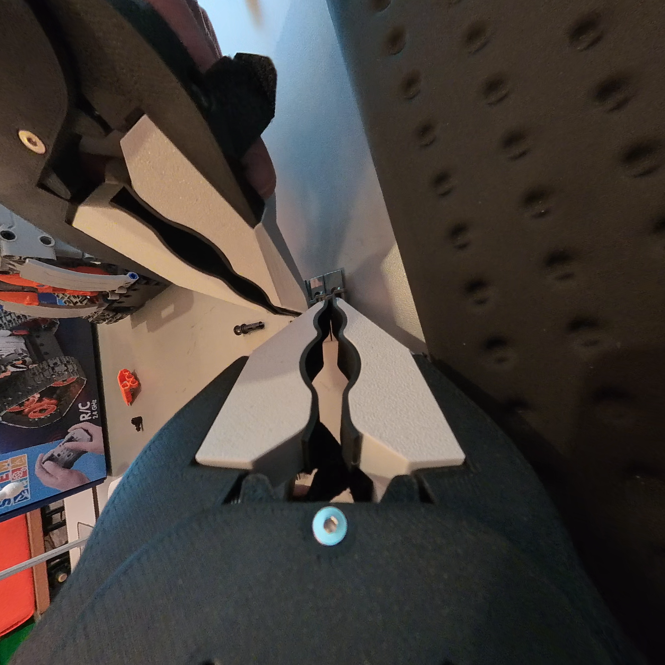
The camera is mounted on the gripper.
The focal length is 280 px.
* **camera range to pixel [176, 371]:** 26.1 centimetres
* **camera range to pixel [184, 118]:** 7.5 centimetres
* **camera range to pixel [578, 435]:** 8.6 centimetres
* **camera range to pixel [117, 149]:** 9.6 centimetres
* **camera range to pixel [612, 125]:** 8.0 centimetres
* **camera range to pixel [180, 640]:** 3.8 centimetres
